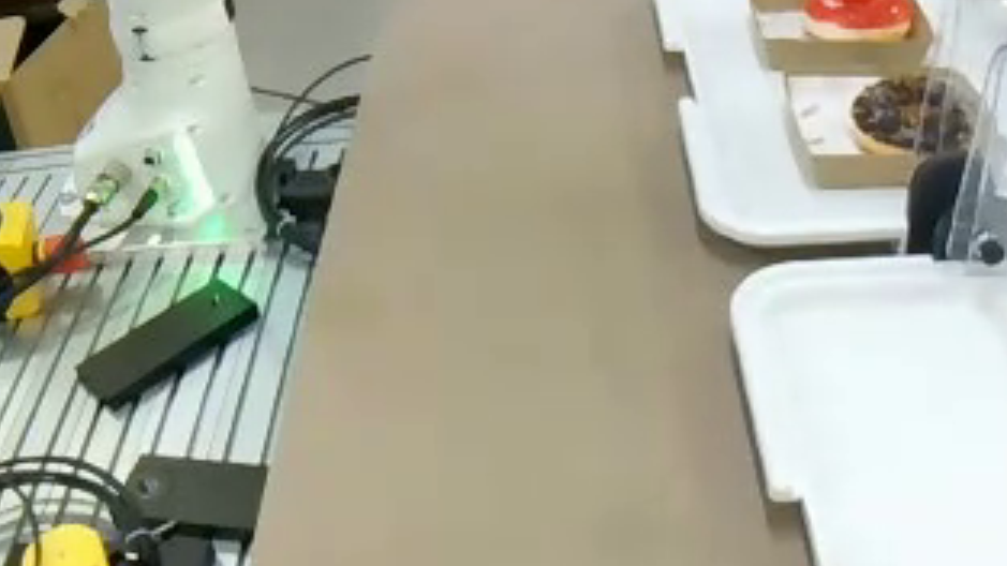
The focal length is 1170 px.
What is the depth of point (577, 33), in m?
1.00
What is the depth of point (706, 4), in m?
1.00
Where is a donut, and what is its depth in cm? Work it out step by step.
Position in the image: (847, 11)
Opposite edges: (805, 11), (912, 11)
Size in pixels = 912 - 805 = 107 px
True size: about 9.0 cm
Depth = focal length * true size / size in pixels = 1170 * 9.0 / 107 = 98.4 cm
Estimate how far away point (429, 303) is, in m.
0.71
